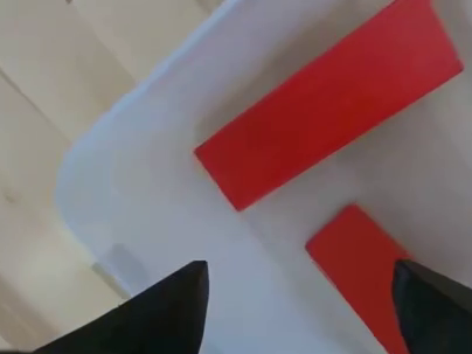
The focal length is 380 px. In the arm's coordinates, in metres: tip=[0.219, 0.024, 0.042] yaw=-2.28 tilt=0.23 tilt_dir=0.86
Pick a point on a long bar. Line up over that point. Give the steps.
Long bar: pixel (330, 104)
Spot straight below the gripper: (319, 212)
Offset right in the image ≈ 0.003 m
Offset up in the image ≈ 0.045 m
Image right, in the arm's axes = (cos(yaw), sin(yaw)) = (cos(-2.28), sin(-2.28)) = (-0.651, -0.759)
Image up, in the arm's axes = (-sin(yaw), cos(yaw)) = (0.759, -0.651)
Move = offset right × image right + offset up × image up = 0.003 × (-0.651, -0.759) + 0.045 × (0.759, -0.651) = (0.032, -0.032) m
New position = tip + move = (0.219, 0.024) + (0.032, -0.032) = (0.251, -0.008) m
Distance to move = √(0.032² + (-0.032)²) = 0.045 m
Lined up already (within 0.02 m)? 0.045 ≥ 0.02, so no
